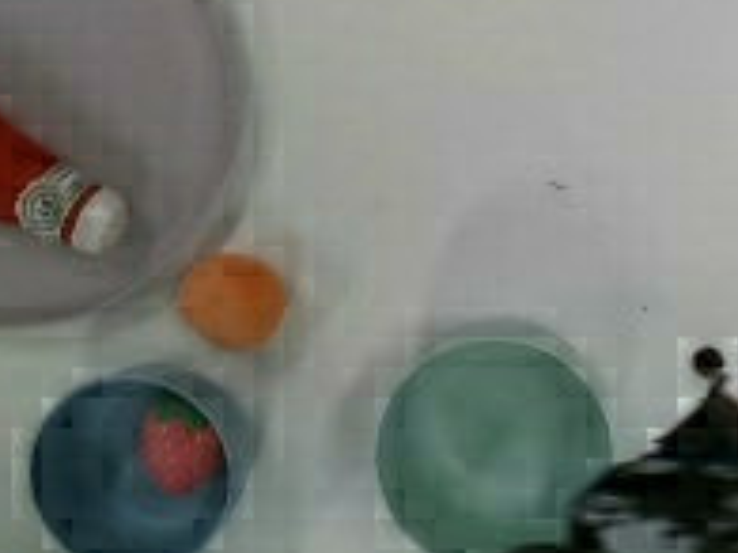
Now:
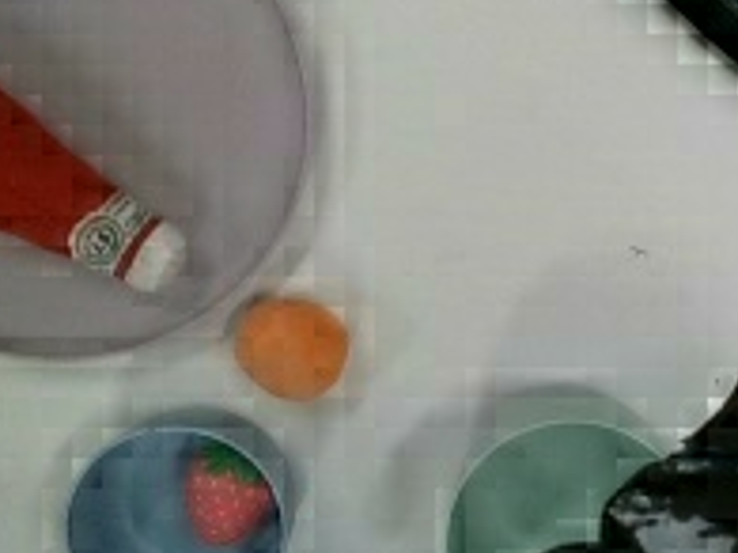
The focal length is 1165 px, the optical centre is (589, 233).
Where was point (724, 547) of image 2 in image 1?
on the gripper
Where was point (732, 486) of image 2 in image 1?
on the gripper
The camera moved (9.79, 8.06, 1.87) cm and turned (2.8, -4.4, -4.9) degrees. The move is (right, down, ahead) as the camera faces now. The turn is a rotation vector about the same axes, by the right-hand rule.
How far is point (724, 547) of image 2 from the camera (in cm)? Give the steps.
In image 1: it moves with the camera, so can't triangulate
Depth by eye ≈ 11.2 cm
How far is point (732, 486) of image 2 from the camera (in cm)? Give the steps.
In image 1: it moves with the camera, so can't triangulate
Depth by eye ≈ 12.7 cm
